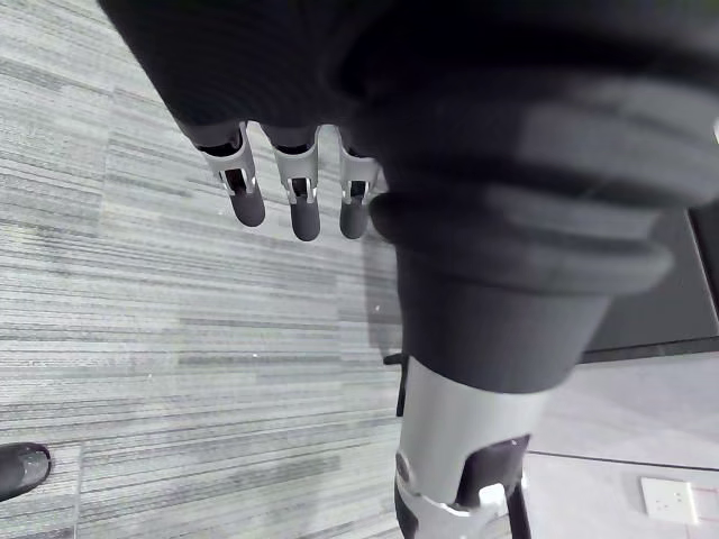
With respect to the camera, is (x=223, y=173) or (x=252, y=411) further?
(x=252, y=411)

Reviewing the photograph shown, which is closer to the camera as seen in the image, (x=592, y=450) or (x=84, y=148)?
(x=84, y=148)

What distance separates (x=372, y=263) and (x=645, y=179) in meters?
0.846

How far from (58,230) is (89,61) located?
324mm

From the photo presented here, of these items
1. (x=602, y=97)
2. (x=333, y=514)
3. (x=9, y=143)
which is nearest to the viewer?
(x=602, y=97)

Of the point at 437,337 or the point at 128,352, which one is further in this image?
the point at 128,352

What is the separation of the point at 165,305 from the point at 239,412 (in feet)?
0.761

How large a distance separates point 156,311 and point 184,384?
13.3cm

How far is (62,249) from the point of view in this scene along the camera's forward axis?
1.729 feet

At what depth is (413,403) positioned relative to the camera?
0.073 metres

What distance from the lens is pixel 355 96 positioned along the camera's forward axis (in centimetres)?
6.2

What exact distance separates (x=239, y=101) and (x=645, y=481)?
110.7 cm

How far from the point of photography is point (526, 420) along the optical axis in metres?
0.067

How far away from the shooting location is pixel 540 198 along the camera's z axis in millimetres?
51

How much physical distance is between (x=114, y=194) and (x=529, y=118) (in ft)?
2.345

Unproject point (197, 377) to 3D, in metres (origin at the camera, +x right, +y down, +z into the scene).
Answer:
(-0.299, 0.169, 0.593)

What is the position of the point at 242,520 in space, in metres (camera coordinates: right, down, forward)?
(-0.218, 0.414, 0.588)

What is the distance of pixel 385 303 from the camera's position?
2.925ft

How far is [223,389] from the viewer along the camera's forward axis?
0.614 metres

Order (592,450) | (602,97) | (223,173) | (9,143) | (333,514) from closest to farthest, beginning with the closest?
1. (602,97)
2. (223,173)
3. (9,143)
4. (333,514)
5. (592,450)

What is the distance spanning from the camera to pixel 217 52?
0.214 feet

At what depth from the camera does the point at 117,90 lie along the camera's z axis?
0.619 metres

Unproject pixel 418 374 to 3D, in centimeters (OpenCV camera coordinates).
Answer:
(1.0, 1.9, 7.0)
